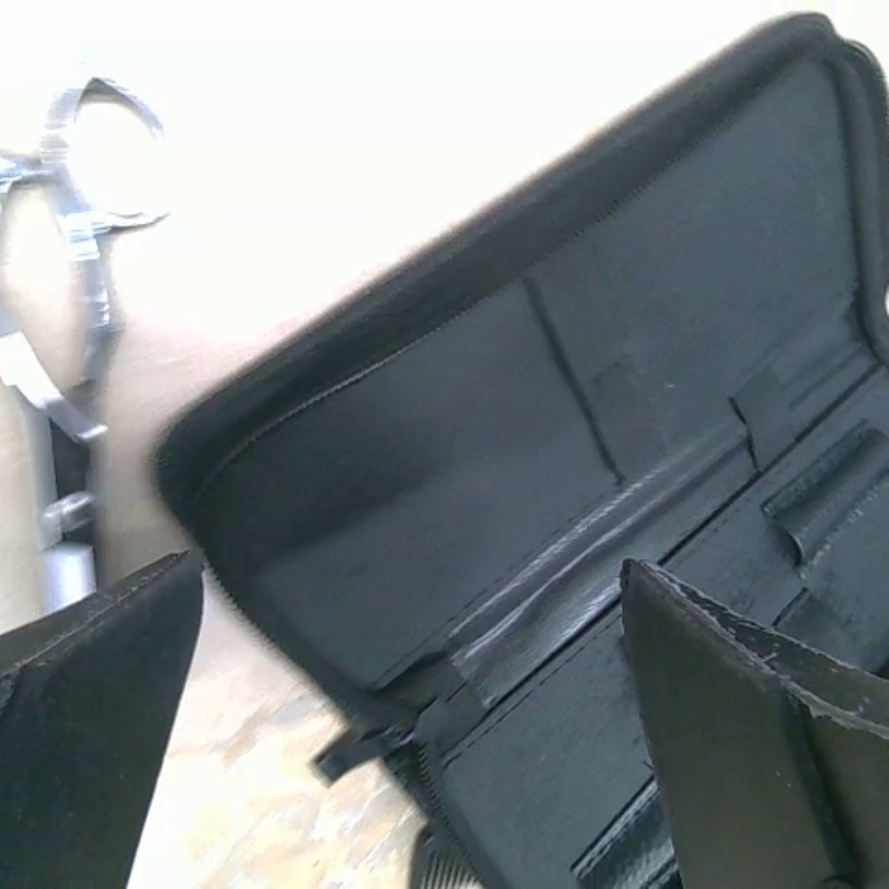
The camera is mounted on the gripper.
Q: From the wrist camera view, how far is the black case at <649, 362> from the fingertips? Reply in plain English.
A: Looks like 9.8 cm.
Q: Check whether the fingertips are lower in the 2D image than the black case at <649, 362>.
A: Yes.
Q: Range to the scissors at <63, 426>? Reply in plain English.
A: That's 14.1 cm.
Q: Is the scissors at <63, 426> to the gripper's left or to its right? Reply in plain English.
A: I'm going with left.
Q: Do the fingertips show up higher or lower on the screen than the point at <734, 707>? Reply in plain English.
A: The fingertips are higher in the 2D image.
